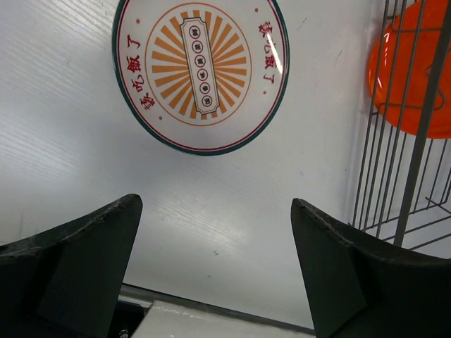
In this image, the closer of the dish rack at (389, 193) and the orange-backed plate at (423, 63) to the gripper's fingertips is the orange-backed plate.
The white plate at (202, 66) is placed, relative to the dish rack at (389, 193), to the left in this shot.
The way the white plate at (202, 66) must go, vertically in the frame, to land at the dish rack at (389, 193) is down.
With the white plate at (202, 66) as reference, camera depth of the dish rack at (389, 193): farther.
